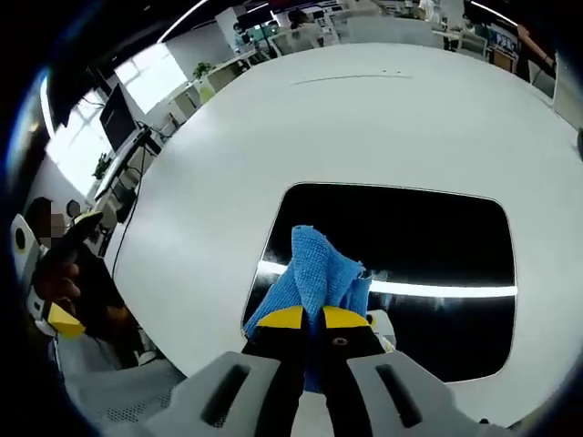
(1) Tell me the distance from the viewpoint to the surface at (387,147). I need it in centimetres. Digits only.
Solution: 19.7
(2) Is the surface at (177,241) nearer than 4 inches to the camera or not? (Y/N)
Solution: N
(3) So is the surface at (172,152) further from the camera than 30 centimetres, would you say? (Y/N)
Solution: Y
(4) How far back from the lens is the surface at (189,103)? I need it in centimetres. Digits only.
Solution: 350.8
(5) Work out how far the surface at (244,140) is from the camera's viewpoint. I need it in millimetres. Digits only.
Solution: 296
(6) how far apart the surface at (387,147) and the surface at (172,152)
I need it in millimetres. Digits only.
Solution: 535
